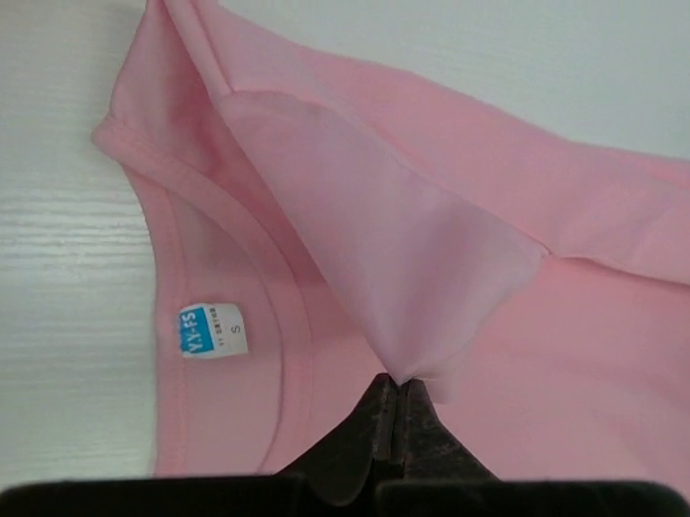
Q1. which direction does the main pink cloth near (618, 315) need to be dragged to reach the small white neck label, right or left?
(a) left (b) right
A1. a

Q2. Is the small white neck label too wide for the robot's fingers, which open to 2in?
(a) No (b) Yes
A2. a

